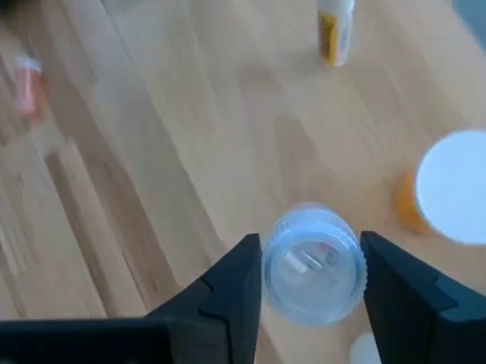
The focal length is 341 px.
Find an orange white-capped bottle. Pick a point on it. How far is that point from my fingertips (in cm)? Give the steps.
Where the fingertips would meet: pixel (311, 247), depth: about 10.9 cm
Orange white-capped bottle: pixel (467, 194), depth: about 13.4 cm
Forward = object depth - fingertip depth = 13.4 - 10.9 = 2.5 cm
Right of the fingertips: about 6.4 cm
Down from the fingertips: about -1.7 cm
Total distance = sqrt(forward^2 + right^2 + down^2) = sqrt(2.5^2 + 6.4^2 + (-1.7)^2) = 7.1 cm
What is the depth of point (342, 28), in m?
0.173
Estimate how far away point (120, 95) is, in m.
0.392
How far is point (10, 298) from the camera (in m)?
0.382
